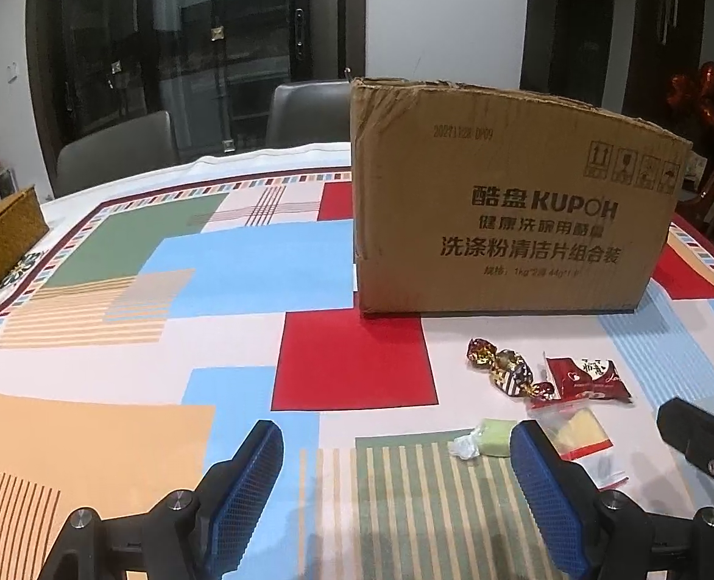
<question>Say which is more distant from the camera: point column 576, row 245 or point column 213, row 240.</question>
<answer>point column 213, row 240</answer>
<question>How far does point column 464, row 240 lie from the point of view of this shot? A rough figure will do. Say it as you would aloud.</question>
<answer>nine inches</answer>
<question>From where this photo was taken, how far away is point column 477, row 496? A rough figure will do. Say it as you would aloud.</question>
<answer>six inches</answer>
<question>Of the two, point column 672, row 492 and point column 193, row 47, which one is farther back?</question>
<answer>point column 193, row 47</answer>
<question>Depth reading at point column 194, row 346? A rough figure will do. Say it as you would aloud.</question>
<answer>ten inches</answer>
